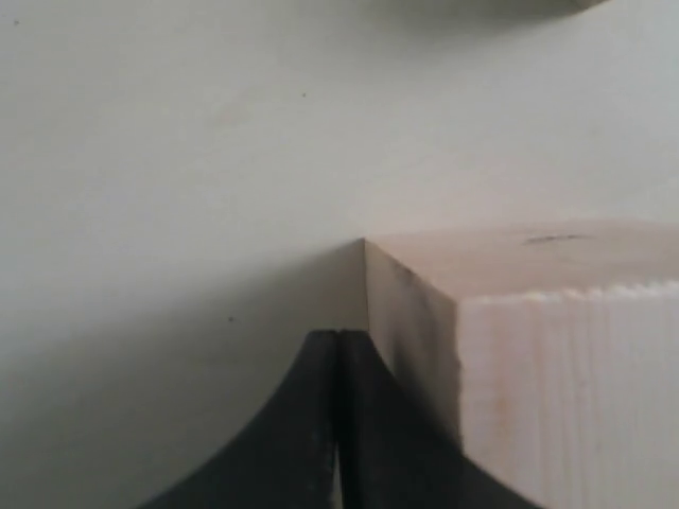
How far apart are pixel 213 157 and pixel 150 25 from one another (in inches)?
1.49

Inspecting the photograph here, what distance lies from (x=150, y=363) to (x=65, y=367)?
2.2 centimetres

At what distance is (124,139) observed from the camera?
142 mm

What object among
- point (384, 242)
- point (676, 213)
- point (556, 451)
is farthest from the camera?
point (676, 213)

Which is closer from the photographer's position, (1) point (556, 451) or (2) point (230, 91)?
(1) point (556, 451)

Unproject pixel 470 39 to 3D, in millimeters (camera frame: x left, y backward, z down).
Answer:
(-38, -150, -55)

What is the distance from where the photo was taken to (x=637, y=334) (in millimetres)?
78

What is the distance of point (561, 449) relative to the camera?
7.8cm

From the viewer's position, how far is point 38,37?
137 mm

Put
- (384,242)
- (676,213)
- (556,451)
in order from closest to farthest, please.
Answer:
(556,451) < (384,242) < (676,213)

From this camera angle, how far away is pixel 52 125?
0.139 metres

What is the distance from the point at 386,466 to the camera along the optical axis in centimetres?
6.8

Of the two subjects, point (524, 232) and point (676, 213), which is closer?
point (524, 232)

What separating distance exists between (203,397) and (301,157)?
0.074 metres

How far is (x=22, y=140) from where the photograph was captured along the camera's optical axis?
5.47 inches

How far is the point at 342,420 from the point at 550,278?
0.047 m

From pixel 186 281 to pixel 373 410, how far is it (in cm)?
8.2

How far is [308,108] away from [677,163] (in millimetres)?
114

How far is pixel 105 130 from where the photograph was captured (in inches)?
5.55

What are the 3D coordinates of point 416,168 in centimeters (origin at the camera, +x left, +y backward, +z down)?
(-2.3, -15.2, -1.8)

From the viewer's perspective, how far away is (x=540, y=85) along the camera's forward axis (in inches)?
6.07

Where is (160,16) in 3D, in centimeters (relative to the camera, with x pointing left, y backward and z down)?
(4.7, -14.0, -5.7)

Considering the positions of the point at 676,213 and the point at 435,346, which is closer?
the point at 435,346
